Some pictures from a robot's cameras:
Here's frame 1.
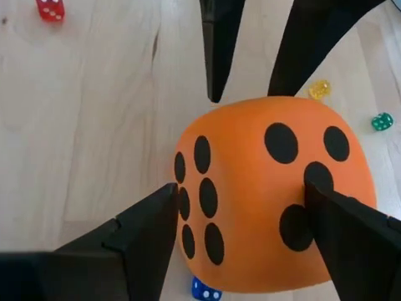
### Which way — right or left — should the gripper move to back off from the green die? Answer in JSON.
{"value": "left"}

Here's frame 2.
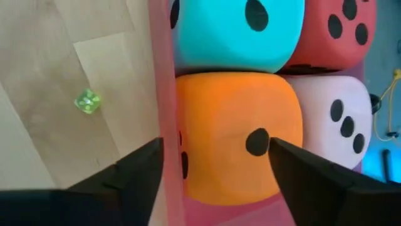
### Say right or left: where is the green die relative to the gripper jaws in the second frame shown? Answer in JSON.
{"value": "left"}

